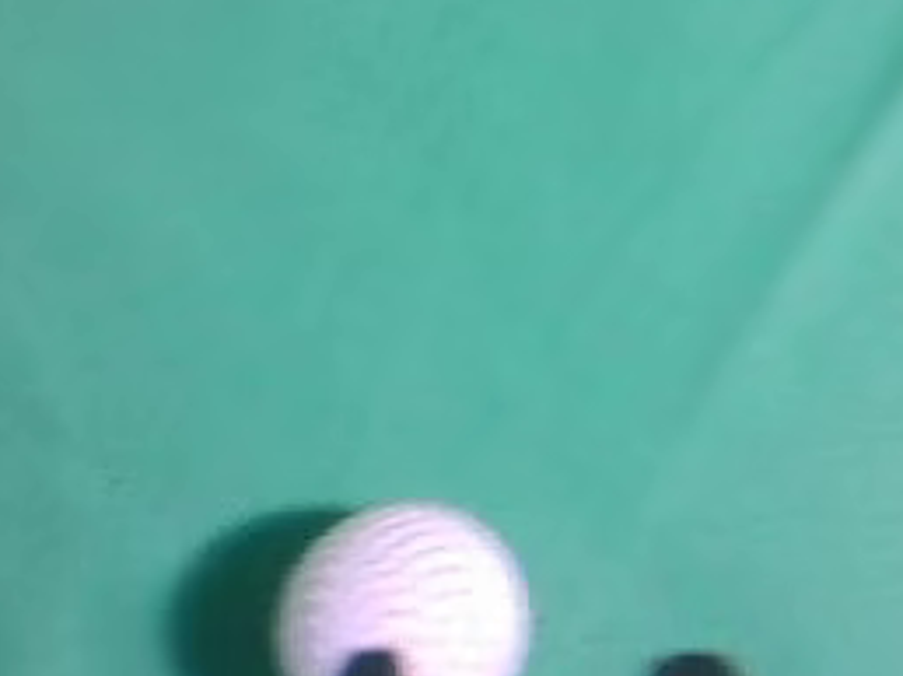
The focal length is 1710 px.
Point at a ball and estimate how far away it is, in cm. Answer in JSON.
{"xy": [414, 583], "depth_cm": 33.2}
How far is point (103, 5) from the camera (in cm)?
37.8
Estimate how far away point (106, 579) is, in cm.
35.7
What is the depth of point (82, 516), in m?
0.359
